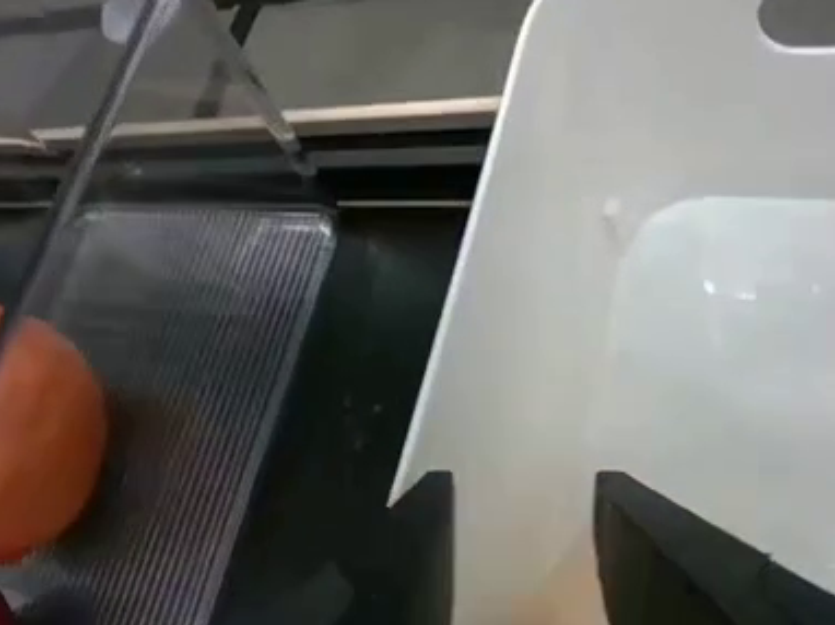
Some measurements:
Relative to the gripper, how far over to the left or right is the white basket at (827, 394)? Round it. right 3 in
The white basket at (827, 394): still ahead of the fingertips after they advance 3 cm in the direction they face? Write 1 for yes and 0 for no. 1
